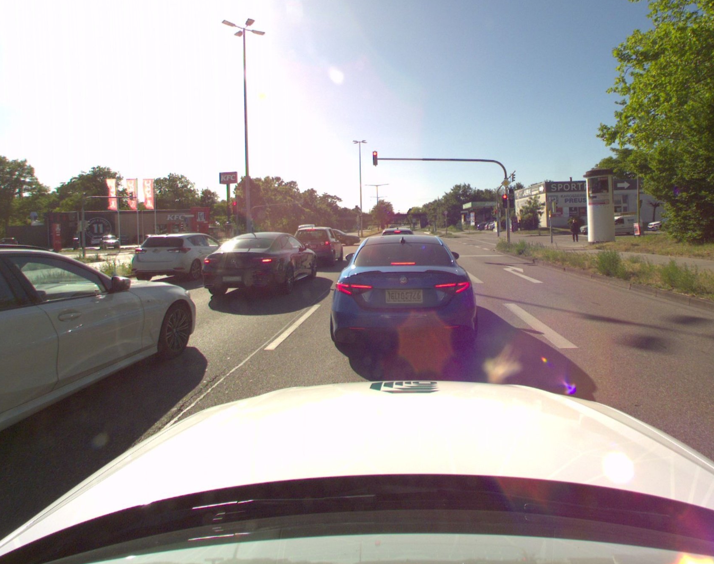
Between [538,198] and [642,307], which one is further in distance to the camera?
[538,198]

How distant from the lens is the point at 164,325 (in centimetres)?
510

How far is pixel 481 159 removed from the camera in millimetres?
23349

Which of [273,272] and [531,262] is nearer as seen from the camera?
[273,272]

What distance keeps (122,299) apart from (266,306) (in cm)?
406

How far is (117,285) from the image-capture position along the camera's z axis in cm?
427

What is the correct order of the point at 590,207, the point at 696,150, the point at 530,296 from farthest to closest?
1. the point at 590,207
2. the point at 696,150
3. the point at 530,296

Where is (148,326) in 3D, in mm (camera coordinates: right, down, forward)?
(-2196, 436, 4758)

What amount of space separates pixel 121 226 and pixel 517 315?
78365 millimetres

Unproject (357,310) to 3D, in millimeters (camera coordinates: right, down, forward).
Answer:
(31, 303, 4768)

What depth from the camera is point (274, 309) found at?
26.2 feet

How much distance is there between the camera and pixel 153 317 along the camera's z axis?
4812 mm

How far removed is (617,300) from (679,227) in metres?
10.3

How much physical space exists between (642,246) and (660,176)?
10.1 feet

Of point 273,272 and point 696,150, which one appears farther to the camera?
point 696,150

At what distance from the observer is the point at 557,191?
2019 inches

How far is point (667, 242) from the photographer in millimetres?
15522

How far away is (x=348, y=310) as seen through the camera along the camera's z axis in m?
4.82

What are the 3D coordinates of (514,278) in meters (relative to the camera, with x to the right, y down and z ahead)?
(4.62, -0.11, 11.59)

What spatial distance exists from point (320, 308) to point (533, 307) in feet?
13.1

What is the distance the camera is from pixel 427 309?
468 centimetres

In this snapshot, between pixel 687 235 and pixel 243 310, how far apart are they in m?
15.7

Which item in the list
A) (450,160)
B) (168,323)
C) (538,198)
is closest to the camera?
(168,323)
